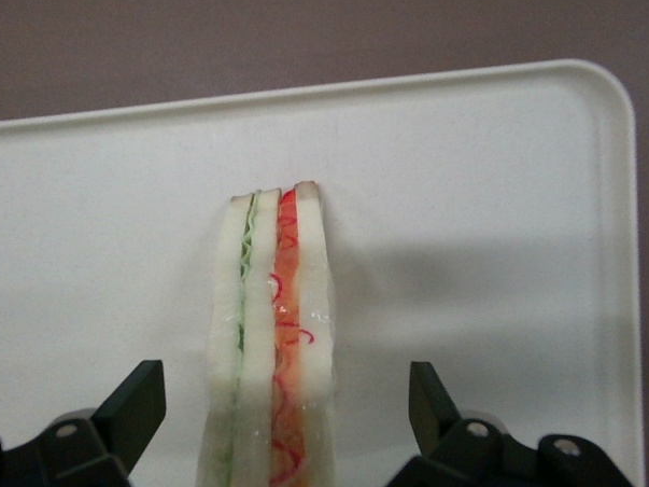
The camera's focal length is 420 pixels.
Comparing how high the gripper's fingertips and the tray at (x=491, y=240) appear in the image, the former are lower.
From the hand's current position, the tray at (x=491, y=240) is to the right.
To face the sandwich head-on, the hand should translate 0.5 cm left and 1.6 cm up.
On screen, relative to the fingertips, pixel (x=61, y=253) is higher.
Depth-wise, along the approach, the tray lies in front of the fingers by 6.8 cm.
